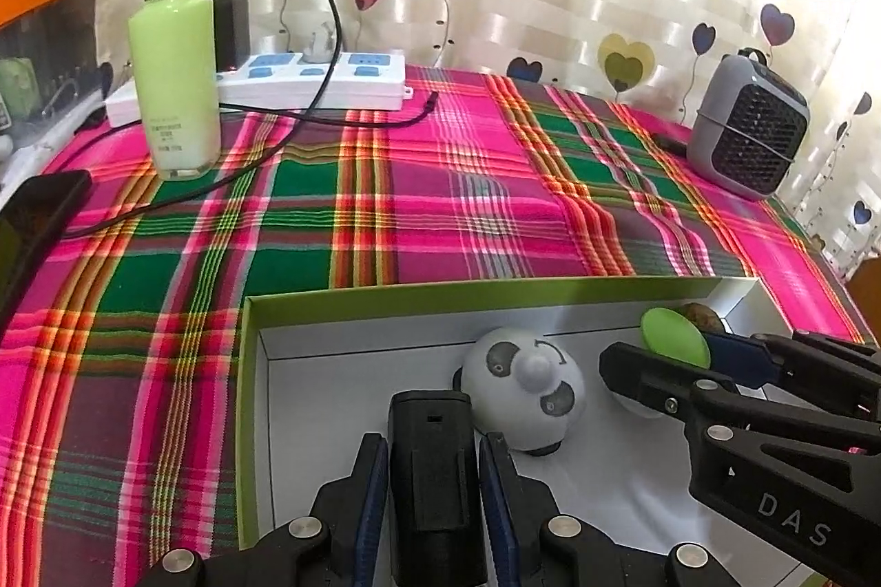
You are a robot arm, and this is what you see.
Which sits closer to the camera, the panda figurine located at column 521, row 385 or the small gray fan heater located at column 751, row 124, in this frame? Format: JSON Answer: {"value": "panda figurine"}
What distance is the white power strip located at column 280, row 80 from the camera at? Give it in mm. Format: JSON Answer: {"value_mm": 252}
